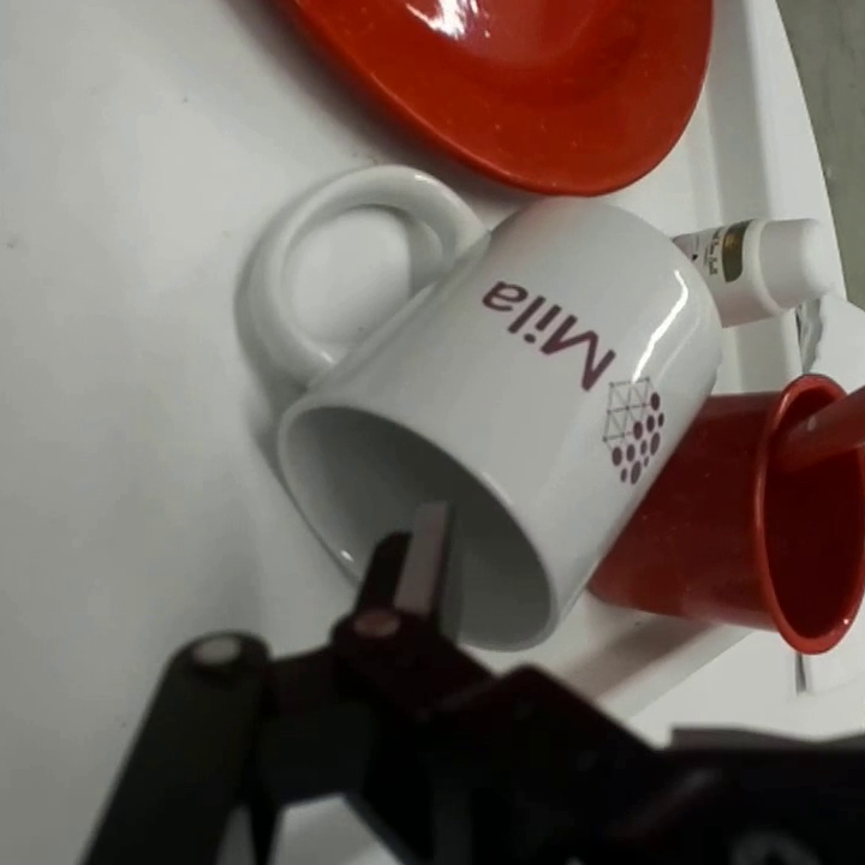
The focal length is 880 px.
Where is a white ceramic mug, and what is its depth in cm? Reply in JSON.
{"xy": [511, 404], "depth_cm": 18.4}
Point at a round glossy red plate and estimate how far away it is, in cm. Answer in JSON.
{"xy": [548, 85], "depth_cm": 30.6}
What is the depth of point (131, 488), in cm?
20.2
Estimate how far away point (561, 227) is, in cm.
22.3
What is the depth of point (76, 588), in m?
0.193
